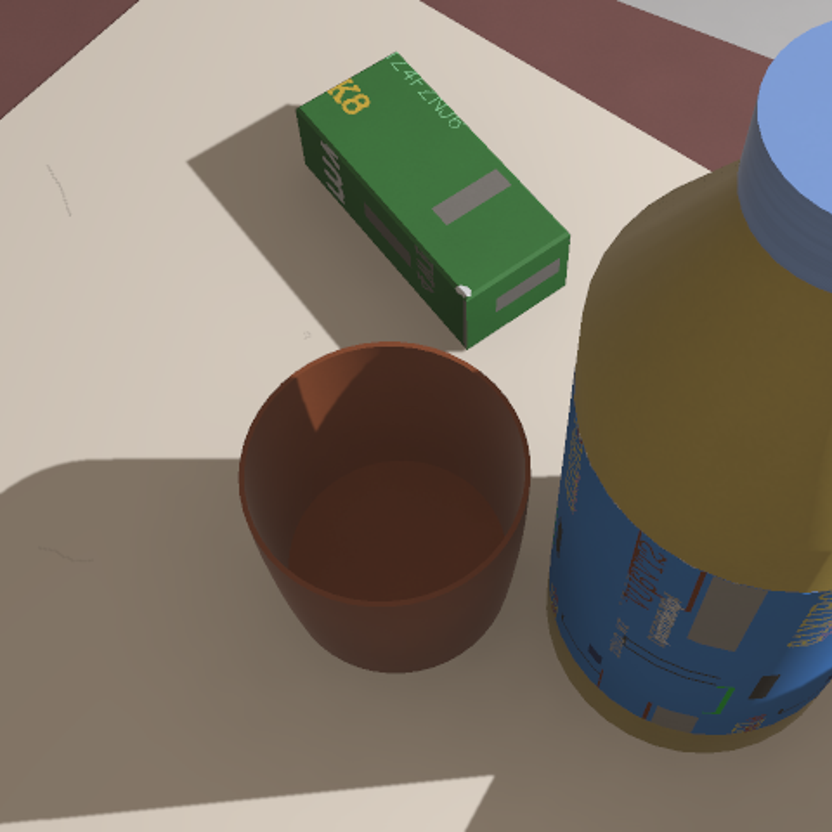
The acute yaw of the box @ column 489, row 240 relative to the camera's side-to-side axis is 54°.
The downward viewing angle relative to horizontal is 63°.
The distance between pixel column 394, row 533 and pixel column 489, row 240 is 6.8 cm.
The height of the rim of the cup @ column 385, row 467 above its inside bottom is 4.6 cm.
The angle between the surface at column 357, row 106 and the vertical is 90°.
